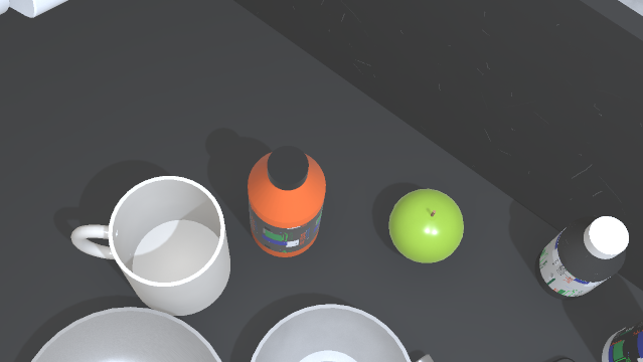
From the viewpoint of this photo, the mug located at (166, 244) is 74.8cm away.
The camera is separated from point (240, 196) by 77.1cm.
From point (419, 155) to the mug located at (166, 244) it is 23.8cm.
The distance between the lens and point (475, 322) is 74.4cm.
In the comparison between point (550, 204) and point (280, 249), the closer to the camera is point (280, 249).
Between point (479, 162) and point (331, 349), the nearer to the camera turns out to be point (331, 349).
